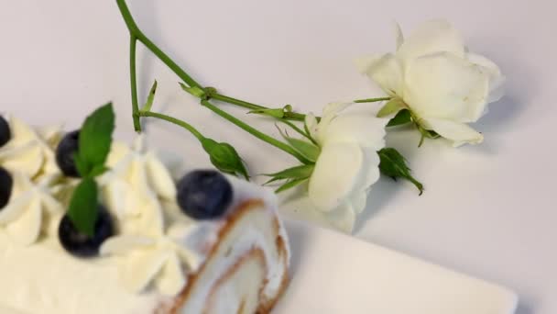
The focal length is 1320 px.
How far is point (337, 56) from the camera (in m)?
0.507
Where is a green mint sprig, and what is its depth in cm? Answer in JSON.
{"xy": [91, 167], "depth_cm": 34.7}
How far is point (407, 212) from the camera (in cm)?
43.8
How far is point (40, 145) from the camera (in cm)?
36.6
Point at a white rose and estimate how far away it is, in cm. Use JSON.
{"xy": [437, 81], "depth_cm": 43.6}
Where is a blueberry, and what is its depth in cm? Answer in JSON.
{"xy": [82, 240], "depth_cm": 34.3}
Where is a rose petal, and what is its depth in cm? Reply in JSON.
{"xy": [446, 88], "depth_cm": 43.4}
